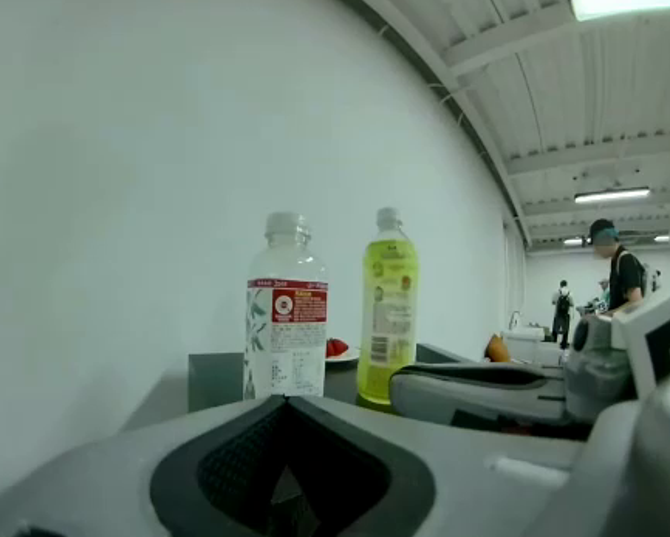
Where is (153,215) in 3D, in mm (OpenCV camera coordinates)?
(-334, -106, 352)

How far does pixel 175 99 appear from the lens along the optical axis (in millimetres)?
382

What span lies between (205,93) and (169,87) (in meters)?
0.086

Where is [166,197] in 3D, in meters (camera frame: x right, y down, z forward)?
(-0.320, -0.146, 0.370)

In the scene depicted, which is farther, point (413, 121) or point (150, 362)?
point (413, 121)

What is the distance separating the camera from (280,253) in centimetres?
17.8

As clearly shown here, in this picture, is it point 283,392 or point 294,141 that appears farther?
point 294,141

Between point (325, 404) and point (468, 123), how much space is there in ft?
9.227

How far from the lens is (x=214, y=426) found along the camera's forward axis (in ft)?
0.212

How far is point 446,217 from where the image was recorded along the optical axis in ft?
4.390

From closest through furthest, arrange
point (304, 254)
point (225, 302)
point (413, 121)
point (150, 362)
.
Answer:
point (304, 254) → point (150, 362) → point (225, 302) → point (413, 121)

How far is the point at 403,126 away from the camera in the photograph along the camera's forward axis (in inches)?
43.12

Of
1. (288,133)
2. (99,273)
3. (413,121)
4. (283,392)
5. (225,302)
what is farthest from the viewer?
(413,121)

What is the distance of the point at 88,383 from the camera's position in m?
0.238

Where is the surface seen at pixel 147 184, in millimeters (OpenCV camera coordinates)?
(-347, -169, 345)

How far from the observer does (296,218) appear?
19.3 cm

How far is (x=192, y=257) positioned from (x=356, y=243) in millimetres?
489

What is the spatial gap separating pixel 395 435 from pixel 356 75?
47.95 inches

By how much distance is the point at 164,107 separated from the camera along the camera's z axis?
0.366 m

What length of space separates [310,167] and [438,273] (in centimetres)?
86.6

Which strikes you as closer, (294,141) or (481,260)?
(294,141)

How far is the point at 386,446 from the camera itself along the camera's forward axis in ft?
0.205

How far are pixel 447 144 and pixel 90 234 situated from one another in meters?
2.002
